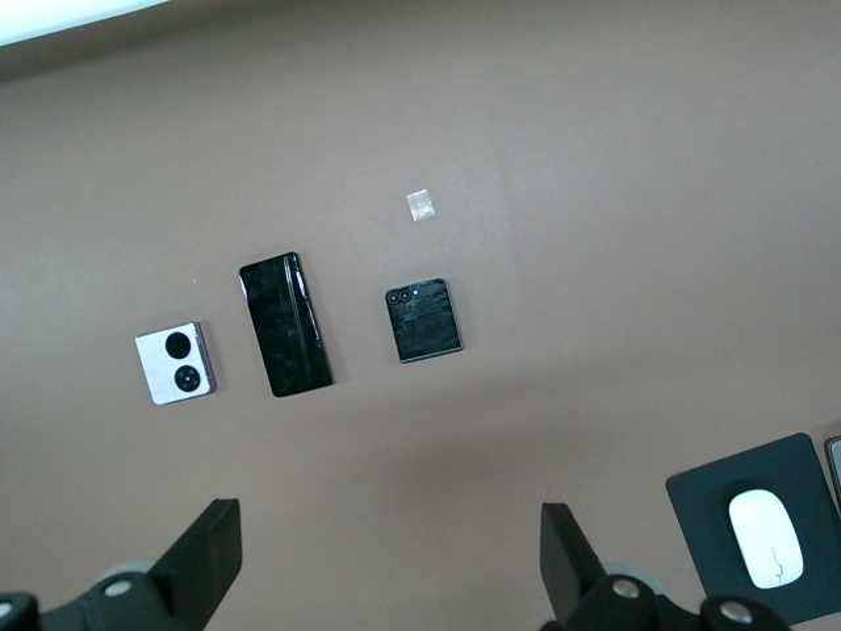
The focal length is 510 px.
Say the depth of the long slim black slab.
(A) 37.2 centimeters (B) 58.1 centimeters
B

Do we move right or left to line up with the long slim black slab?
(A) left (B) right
A

